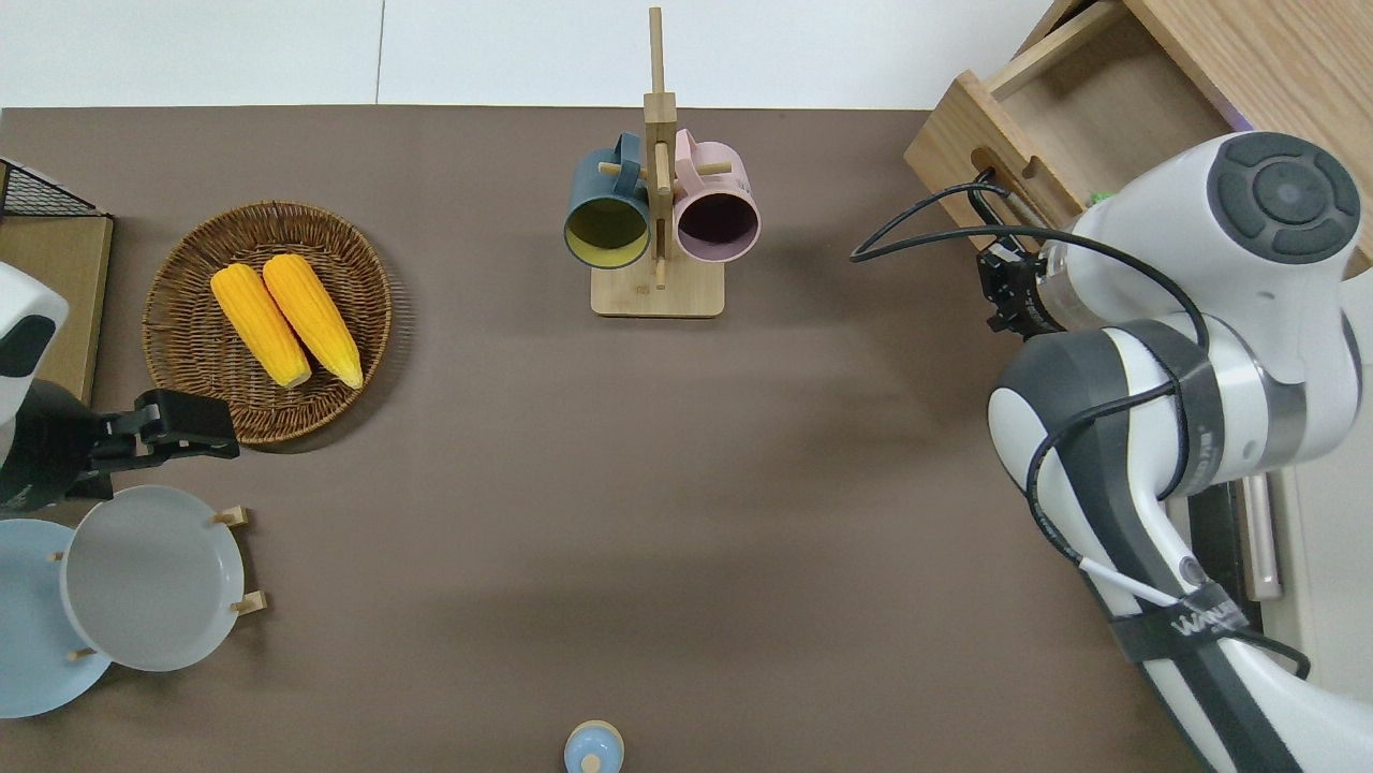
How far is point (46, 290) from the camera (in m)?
0.350
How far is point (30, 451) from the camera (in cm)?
37.0
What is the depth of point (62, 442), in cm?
38.8
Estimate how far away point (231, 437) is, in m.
0.474
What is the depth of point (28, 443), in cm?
36.8
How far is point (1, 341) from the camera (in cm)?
33.6
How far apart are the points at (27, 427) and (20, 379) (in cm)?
3.3
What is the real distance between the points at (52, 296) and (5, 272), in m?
0.022
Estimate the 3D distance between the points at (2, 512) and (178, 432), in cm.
8.5
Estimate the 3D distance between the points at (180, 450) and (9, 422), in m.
0.119
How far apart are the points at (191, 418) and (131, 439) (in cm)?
3.1
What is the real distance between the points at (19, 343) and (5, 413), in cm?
3.4
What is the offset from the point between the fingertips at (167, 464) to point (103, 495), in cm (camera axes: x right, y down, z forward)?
-3.8, 2.0, -0.9
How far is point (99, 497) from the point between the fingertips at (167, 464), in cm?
4.5
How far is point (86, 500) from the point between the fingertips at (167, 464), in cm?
5.0
